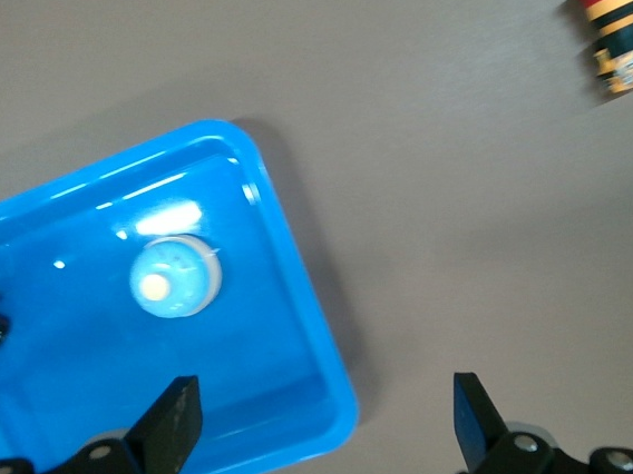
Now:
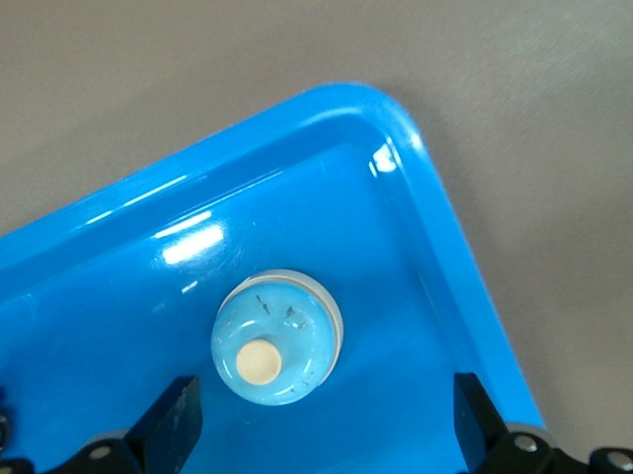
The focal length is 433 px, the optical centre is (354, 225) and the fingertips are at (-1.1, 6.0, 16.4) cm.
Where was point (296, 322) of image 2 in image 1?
[181, 265]
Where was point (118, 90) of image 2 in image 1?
[78, 110]
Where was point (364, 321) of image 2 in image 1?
[235, 271]
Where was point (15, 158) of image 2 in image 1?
[6, 150]
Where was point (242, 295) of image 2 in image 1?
[150, 248]
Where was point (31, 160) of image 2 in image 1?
[18, 152]
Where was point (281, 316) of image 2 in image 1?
[171, 261]
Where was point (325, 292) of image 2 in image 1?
[209, 250]
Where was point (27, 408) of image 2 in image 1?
[20, 315]
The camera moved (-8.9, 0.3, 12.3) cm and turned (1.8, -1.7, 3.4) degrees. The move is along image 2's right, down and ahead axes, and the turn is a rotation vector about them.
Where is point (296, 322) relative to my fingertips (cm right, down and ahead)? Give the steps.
Match in image 1: (181, 265)
Lens distortion: small
With the camera's turn undone = (181, 265) rotated by (-1.8, 1.7, -3.4) degrees = (198, 288)
Disparity in x = 198 − 296 = -98 px
Pixels from centre = 198 − 354 = -156 px
Depth = (focal length × move right − pixels from centre × move ahead) ÷ disparity = (433 × (-8.9) − (-156) × 12.3) ÷ (-98) = (-3853.7 − (-1918.8)) ÷ (-98) = -1934.9 ÷ (-98) = 19.7 cm
Right of the camera = (x − centre x) × depth ÷ focal length = (296 − 354) × 19.7 ÷ 433 = -2.6 cm
Down from the camera = (y − centre y) × depth ÷ focal length = (322 − 225) × 19.7 ÷ 433 = 4.4 cm
From the fingertips = (right, down, depth) − fingertips = (-2.6, 4.4, 19.7) − (-1.1, 6.0, 16.4) = (-1.5, -1.6, 3.3) cm
Is that point where the fingertips would close? no
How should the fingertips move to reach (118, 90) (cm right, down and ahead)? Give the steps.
Match in image 1: (78, 110)
Lens distortion: small
With the camera's turn undone = (78, 110) rotated by (-1.8, 1.7, -3.4) degrees = (92, 142)
Disparity in y = 142 − 90 = 52 px
Pixels from centre = 142 − 225 = -83 px
Depth = (focal length × move down − pixels from centre × move ahead) ÷ disparity = (433 × 0.3 − (-83) × 12.3) ÷ 52 = (129.9 − (-1020.9)) ÷ 52 = 1150.8 ÷ 52 = 22.1 cm
Right of the camera ≈ -12.2 cm
Down from the camera ≈ -7.0 cm
From the fingertips = (right, down, depth) − fingertips = (-12.2, -7.0, 22.1) − (-1.1, 6.0, 16.4) = (-11.1, -13.0, 5.7) cm
Is that point where the fingertips would close? no
